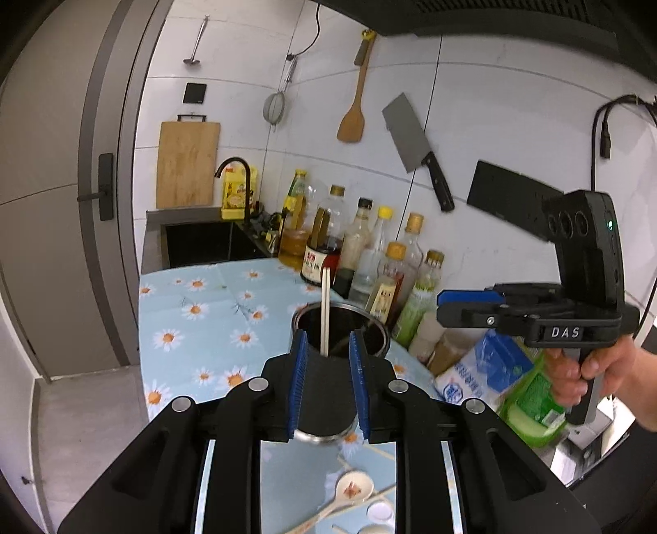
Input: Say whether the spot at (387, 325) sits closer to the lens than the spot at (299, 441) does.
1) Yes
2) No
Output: 2
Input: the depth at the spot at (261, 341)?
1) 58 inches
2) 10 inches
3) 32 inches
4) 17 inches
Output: 4
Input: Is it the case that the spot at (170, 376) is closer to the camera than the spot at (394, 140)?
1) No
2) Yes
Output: 2
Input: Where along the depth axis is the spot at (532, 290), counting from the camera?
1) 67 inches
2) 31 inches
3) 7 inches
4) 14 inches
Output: 3
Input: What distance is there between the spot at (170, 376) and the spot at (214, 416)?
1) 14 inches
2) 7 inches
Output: 1
